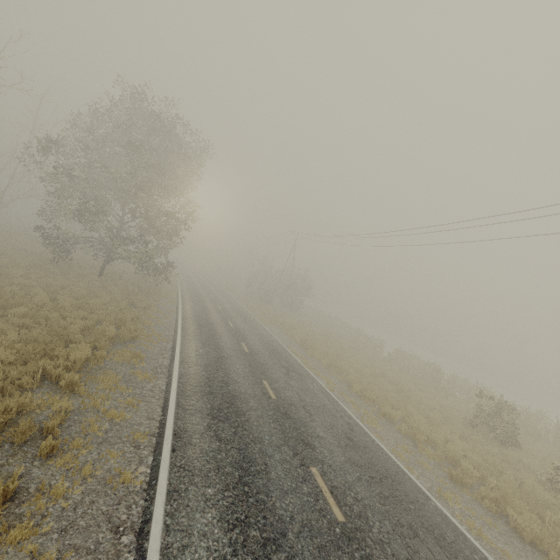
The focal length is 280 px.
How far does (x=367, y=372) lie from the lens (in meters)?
20.1

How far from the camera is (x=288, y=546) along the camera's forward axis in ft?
16.0

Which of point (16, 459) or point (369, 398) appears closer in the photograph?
point (16, 459)

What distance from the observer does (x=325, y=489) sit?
21.5 feet

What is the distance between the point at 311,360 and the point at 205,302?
12.1 meters

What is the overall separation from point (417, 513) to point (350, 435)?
3.01 metres

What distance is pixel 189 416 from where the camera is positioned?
7859mm

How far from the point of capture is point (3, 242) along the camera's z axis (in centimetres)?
2338

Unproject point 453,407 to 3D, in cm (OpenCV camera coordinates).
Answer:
(1137, 833, 1833)

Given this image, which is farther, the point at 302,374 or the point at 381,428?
the point at 302,374

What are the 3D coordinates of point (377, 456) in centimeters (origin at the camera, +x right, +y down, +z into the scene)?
(312, 564, 896)

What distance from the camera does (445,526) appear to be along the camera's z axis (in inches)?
267

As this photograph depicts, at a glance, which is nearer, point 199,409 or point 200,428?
point 200,428

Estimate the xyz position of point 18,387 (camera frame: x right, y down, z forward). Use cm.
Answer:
(-667, 274, 715)

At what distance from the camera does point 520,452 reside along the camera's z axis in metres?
14.2

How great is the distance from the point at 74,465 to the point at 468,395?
24.4 meters

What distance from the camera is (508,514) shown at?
8320 millimetres

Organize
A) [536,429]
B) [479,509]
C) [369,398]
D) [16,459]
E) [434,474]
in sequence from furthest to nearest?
[536,429], [369,398], [434,474], [479,509], [16,459]

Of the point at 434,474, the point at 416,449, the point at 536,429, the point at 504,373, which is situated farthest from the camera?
the point at 504,373

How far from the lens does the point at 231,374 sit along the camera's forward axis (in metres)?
11.5
